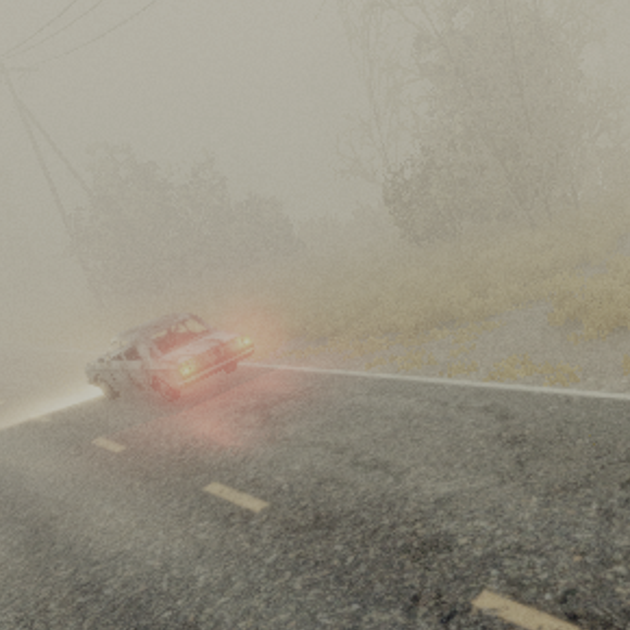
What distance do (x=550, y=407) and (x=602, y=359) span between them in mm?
1949

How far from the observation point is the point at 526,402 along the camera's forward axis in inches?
326

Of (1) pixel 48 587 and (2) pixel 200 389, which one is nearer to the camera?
(1) pixel 48 587

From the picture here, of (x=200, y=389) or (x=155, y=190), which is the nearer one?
(x=200, y=389)

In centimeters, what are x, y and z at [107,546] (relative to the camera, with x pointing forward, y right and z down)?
(840, -235, 274)

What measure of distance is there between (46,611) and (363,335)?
9.48 m

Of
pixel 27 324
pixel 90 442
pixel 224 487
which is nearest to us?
pixel 224 487

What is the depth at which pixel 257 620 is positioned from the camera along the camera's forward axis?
18.6 ft

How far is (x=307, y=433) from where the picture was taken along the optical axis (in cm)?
980

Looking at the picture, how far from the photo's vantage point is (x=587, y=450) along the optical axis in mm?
6446

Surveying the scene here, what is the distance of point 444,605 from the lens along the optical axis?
488 centimetres

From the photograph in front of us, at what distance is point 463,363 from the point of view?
424 inches

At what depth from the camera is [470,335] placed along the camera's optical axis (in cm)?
1278

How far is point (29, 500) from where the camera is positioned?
442 inches

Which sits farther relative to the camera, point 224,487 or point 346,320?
point 346,320

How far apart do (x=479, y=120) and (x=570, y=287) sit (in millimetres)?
9678

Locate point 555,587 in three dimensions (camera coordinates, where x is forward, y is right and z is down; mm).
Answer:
(4572, 1720, 1966)

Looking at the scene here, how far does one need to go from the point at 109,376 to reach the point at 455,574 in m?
11.9

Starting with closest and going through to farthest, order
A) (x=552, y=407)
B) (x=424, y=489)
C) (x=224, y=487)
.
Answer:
(x=424, y=489), (x=552, y=407), (x=224, y=487)

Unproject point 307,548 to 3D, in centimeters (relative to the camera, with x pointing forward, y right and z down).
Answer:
(653, -6, 225)
